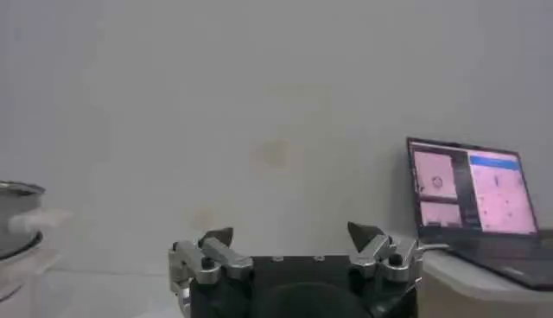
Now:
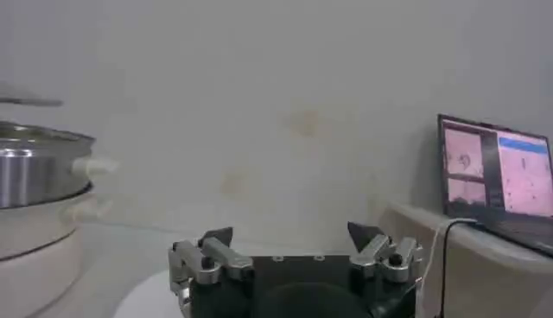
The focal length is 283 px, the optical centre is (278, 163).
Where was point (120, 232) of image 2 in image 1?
[86, 279]
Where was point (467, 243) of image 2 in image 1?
[436, 273]
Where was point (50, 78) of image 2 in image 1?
[13, 126]
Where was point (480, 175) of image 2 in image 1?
[454, 196]
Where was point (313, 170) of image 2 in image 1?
[285, 201]
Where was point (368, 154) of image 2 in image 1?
[340, 181]
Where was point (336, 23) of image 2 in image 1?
[298, 56]
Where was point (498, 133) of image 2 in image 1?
[469, 152]
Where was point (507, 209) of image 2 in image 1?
[484, 228]
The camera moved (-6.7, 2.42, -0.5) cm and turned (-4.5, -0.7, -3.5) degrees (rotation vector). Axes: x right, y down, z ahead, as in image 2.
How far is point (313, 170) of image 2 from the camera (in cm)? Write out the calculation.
Same point in image 1: (285, 201)
Lens distortion: small
Corrected for the turn = (285, 201) rotated by (4.5, 0.7, 3.5) degrees = (287, 179)
Shift in x = 287 - 313 = -26 px
Pixels from centre = 287 - 278 = 9 px
Depth = (focal length · move right - pixels from centre · move ahead) / shift = (283 · (-6.7) - 9 · (-0.5)) / (-26) = (-1896.1 - (-4.5)) / (-26) = -1891.6 / (-26) = 72.8 cm
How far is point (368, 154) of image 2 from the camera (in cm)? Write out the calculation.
Same point in image 1: (340, 181)
Lens distortion: small
Corrected for the turn = (340, 181) rotated by (4.5, 0.7, 3.5) degrees = (343, 163)
Shift in x = 343 - 368 = -25 px
Pixels from centre = 343 - 278 = 65 px
Depth = (focal length · move right - pixels from centre · move ahead) / shift = (283 · (-6.7) - 65 · (-0.5)) / (-25) = (-1896.1 - (-32.5)) / (-25) = -1863.6 / (-25) = 74.5 cm
